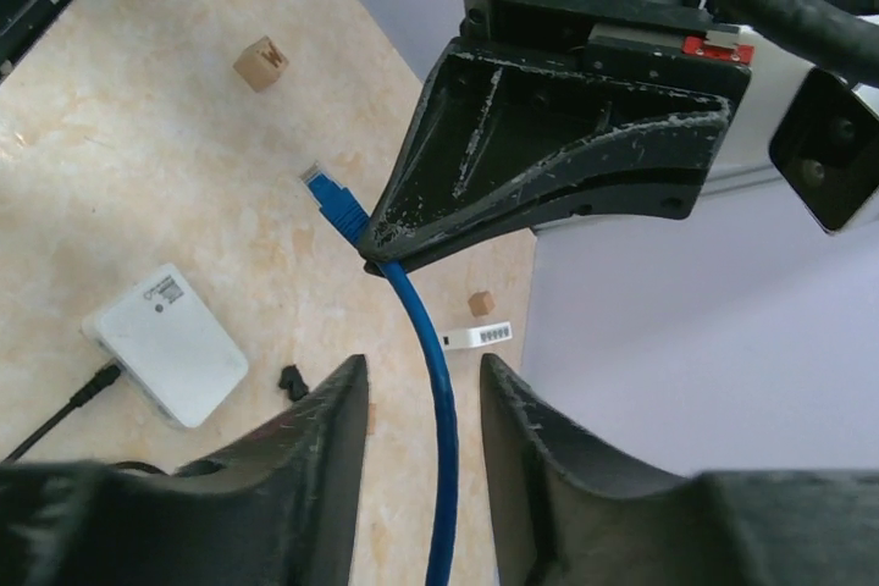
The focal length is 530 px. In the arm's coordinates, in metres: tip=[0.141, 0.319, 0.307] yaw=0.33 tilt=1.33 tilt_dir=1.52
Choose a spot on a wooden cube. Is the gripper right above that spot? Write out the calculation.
Wooden cube: at (260, 66)
Spot straight below the gripper: (9, 399)
Error right in the picture ~ 0.123 m
Error up in the picture ~ 0.292 m
Picture right, in the arm's axes = (cos(yaw), sin(yaw)) = (cos(0.33), sin(0.33)) = (0.946, 0.324)
Picture up, in the arm's axes = (-sin(yaw), cos(yaw)) = (-0.324, 0.946)
Move = error right * picture right + error up * picture up = 0.123 * (0.946, 0.324) + 0.292 * (-0.324, 0.946) = (0.022, 0.316) m
Target = tip + move = (0.141, 0.319) + (0.022, 0.316) = (0.163, 0.635) m
Distance to move = sqrt(0.022**2 + 0.316**2) = 0.317 m
Lined up (within 0.02 m)? 0.317 >= 0.02, so no
